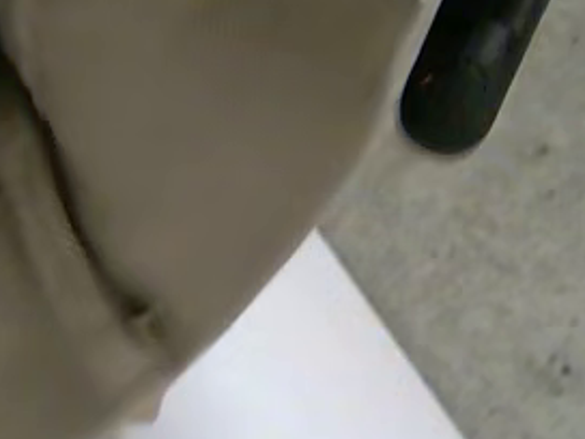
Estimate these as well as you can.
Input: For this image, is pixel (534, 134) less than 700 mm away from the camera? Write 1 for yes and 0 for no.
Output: 1
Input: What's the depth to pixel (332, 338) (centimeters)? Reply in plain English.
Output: The depth of pixel (332, 338) is 52.5 cm.
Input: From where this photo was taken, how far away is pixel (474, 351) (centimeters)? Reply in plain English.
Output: Seen from the camera, pixel (474, 351) lies at a depth of 57.1 cm.
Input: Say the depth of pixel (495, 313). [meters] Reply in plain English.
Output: The depth of pixel (495, 313) is 0.565 m.
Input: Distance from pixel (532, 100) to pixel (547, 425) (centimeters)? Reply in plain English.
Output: Pixel (532, 100) lies at a distance from pixel (547, 425) of about 20.1 cm.
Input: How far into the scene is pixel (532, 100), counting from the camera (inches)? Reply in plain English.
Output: The depth of pixel (532, 100) is 22.0 in.
